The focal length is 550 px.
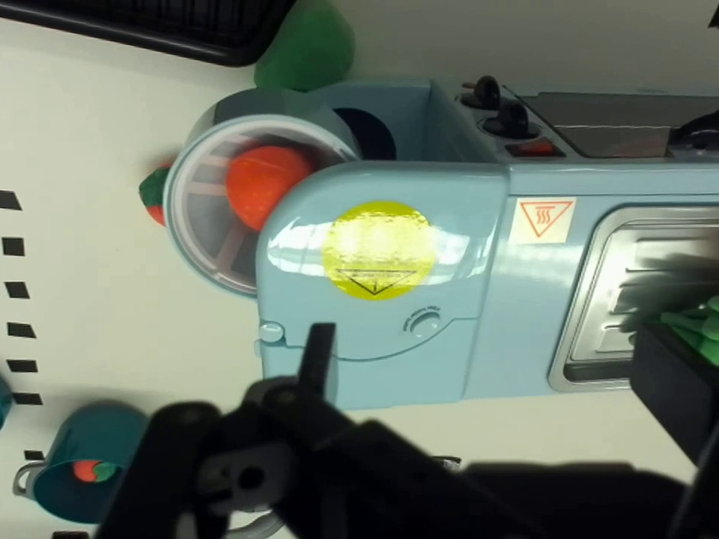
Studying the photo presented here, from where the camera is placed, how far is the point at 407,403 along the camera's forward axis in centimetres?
38.1

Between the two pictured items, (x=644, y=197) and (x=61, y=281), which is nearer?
(x=644, y=197)

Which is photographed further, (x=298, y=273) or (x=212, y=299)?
(x=212, y=299)

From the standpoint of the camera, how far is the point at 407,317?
336mm

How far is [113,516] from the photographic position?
0.279ft

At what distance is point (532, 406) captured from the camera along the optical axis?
0.68 m

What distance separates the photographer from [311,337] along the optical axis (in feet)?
0.47

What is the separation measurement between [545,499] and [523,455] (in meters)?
0.71

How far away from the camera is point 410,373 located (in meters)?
0.36

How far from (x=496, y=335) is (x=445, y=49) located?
0.24m

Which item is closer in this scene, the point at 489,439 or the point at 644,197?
the point at 644,197

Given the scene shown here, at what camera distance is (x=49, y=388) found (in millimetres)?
615

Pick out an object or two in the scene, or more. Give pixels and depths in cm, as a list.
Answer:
- small round knob [271,331]: 33.1 cm
- round dimple [425,324]: 34.0 cm

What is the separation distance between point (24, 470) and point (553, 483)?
63.7 centimetres

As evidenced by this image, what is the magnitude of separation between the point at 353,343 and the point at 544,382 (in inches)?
5.83

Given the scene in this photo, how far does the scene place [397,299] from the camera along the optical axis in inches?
12.87

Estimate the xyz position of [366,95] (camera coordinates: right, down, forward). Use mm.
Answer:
(6, -136, 428)

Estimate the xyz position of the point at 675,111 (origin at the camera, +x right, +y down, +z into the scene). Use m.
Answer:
(0.230, -0.116, 0.395)
